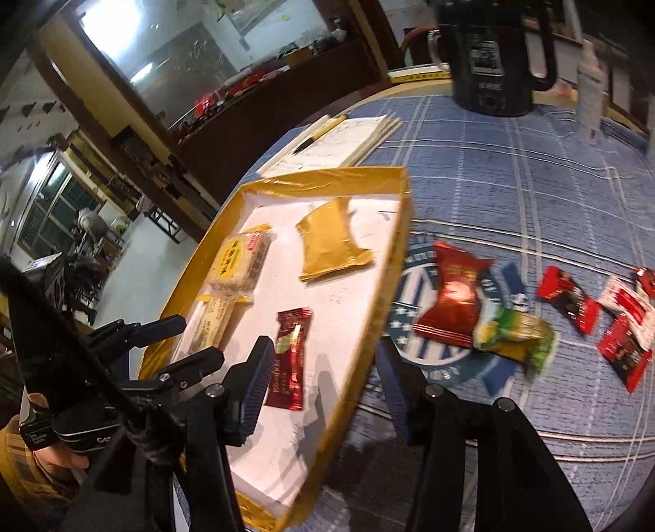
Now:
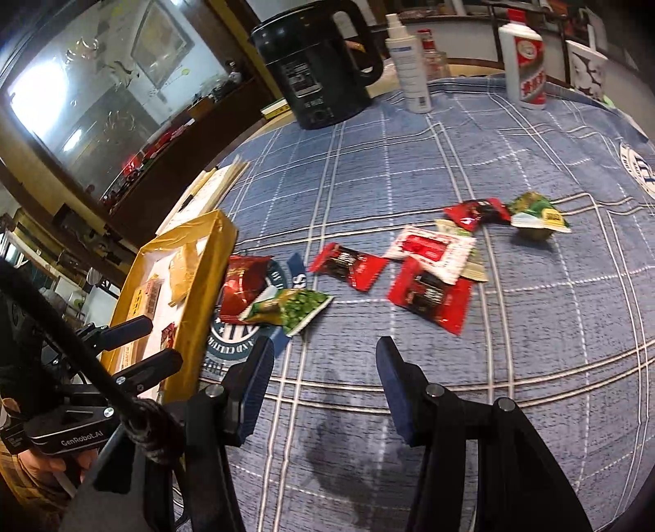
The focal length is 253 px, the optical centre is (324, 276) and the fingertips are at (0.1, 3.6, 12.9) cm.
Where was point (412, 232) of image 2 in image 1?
[621, 286]
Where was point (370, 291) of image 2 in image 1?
[587, 336]
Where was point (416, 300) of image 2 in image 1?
[624, 358]
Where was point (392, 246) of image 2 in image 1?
[604, 293]
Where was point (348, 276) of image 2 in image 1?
[576, 315]
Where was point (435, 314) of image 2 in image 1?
[630, 374]
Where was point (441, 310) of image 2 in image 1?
[634, 372]
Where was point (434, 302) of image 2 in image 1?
[634, 363]
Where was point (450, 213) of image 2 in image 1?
[640, 277]
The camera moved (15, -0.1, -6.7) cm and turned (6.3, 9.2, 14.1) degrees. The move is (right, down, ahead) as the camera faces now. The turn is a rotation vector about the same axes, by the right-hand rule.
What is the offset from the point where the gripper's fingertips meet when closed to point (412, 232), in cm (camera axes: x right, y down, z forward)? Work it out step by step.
In image 1: (621, 286)
Lens distortion: too large to triangulate
Depth by eye: about 19.8 cm
Right of the camera: about 7.3 cm
Down from the camera: about -3.7 cm
Offset = (right, down, depth) - fingertips = (7.3, -3.7, 19.8) - (0.1, 3.6, 12.9) = (7.2, -7.3, 6.9) cm
Between the fingers? no
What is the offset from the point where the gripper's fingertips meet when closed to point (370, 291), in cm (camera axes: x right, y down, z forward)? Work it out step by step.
In image 1: (587, 336)
Lens distortion: too large to triangulate
Depth by eye: about 20.2 cm
Right of the camera = (x - centre x) * depth / focal length = (370 - 324) * 20.2 / 253 = 3.7 cm
Down from the camera = (y - centre y) * depth / focal length = (291 - 276) * 20.2 / 253 = 1.2 cm
Offset = (right, down, depth) - fingertips = (3.7, 1.2, 20.2) - (0.1, 3.6, 12.9) = (3.6, -2.4, 7.3) cm
Between the fingers? no
